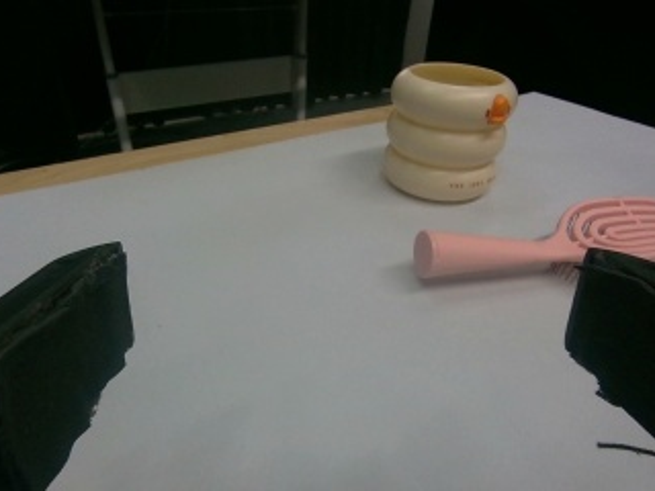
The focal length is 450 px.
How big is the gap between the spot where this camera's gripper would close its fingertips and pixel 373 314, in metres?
0.17

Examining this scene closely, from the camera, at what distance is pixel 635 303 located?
0.08 m

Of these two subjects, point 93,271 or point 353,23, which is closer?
point 93,271

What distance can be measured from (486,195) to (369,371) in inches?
9.46

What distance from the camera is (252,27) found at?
1792 millimetres

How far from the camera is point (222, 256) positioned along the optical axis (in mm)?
316

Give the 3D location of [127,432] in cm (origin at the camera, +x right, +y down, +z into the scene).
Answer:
(-9.3, 8.7, 20.2)

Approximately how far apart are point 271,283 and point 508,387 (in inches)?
6.03

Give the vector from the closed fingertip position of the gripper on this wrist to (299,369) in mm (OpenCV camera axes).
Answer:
(-19, 59, 124)

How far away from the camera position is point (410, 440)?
20.8 cm

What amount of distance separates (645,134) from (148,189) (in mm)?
586

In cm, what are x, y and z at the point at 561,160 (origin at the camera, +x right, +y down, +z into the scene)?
(25.1, -9.1, 48.7)

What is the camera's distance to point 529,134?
1.799 ft

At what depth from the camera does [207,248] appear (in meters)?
0.32

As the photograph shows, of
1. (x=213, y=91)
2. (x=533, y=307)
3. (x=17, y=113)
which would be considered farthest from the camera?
(x=213, y=91)

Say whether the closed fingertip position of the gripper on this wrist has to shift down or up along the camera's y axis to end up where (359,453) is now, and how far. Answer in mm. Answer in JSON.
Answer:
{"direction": "down", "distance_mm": 87}

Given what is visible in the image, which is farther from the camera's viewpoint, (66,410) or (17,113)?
(17,113)

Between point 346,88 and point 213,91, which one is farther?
point 346,88

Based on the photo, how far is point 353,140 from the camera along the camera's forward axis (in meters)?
0.51

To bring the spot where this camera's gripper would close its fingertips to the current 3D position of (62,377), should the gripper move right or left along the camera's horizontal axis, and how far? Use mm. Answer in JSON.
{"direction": "left", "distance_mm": 45}

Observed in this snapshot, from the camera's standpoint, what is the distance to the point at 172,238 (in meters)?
0.33

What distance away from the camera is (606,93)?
99.3 cm

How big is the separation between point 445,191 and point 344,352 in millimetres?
193

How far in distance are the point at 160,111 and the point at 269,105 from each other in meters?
0.49

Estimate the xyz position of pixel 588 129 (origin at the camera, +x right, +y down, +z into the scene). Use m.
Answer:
(0.326, -0.145, 0.569)

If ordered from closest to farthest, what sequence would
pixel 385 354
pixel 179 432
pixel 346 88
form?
pixel 179 432 → pixel 385 354 → pixel 346 88
